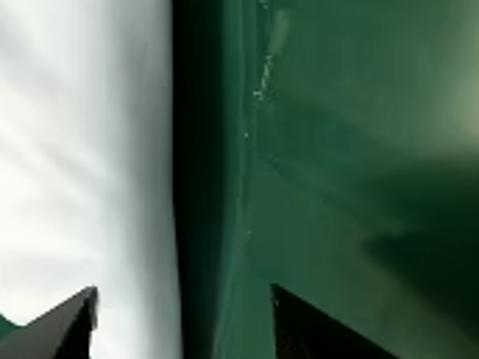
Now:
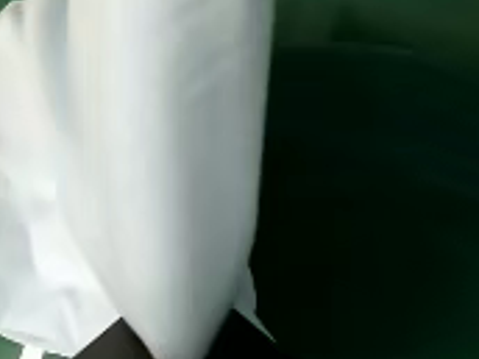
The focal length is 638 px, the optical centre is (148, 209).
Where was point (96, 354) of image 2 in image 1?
on the gripper
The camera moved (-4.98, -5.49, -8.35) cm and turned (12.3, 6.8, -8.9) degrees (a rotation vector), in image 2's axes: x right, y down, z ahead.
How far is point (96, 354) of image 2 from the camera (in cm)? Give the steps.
In image 1: it moves with the camera, so can't triangulate
Depth ≈ 12.4 cm
